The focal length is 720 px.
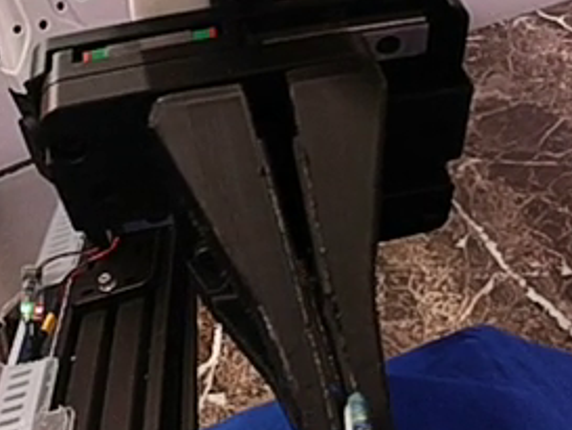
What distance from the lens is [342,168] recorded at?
0.440ft

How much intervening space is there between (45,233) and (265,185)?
532 mm

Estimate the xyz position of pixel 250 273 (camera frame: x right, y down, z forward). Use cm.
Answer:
(-0.6, 1.1, 12.9)

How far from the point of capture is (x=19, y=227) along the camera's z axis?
64.9 cm

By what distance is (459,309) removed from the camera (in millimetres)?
385

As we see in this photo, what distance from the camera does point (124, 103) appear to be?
0.144 meters

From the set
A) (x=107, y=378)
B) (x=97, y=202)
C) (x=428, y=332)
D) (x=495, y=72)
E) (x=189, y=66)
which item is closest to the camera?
(x=189, y=66)

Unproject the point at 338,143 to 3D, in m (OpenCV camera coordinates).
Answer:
(0.010, -0.014, 0.136)

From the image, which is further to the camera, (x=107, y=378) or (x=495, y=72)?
(x=495, y=72)

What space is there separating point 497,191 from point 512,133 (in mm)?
71

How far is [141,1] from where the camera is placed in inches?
6.16

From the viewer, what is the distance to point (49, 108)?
142 millimetres

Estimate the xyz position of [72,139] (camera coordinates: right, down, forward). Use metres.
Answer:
(-0.046, -0.016, 0.150)

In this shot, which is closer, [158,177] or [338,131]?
[338,131]

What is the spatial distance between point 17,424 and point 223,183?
0.360m

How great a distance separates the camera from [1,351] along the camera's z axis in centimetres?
49.7

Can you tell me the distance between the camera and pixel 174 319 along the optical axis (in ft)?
1.539

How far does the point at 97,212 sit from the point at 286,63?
0.064 meters

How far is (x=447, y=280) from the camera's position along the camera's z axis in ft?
1.336

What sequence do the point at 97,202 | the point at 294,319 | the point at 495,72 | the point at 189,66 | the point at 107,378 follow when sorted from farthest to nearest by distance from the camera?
1. the point at 495,72
2. the point at 107,378
3. the point at 97,202
4. the point at 189,66
5. the point at 294,319

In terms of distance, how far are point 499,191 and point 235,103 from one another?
0.352 metres

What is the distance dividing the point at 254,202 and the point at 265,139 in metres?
0.020
